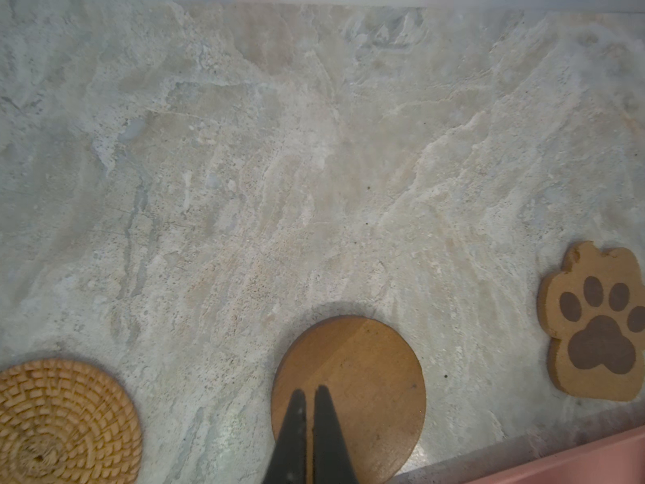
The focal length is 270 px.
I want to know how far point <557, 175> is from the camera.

25 centimetres

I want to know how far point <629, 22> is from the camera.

28 centimetres

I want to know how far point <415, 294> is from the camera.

21 centimetres

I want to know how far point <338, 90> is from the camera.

21 centimetres

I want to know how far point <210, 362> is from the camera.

18 centimetres

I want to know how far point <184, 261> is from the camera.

18 centimetres

